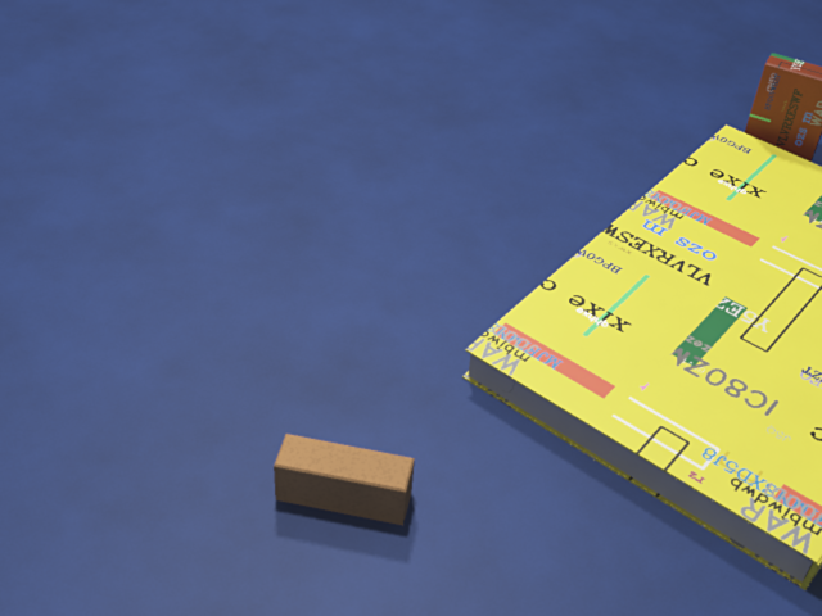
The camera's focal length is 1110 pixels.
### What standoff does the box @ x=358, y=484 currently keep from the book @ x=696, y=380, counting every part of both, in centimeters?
6

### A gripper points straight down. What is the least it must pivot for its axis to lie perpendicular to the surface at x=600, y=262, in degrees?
0

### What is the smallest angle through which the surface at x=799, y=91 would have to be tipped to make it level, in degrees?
90

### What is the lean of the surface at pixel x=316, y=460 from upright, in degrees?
90

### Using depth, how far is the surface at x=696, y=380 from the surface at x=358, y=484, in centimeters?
16

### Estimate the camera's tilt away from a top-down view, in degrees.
47

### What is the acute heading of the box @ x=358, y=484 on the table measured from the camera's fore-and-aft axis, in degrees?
81

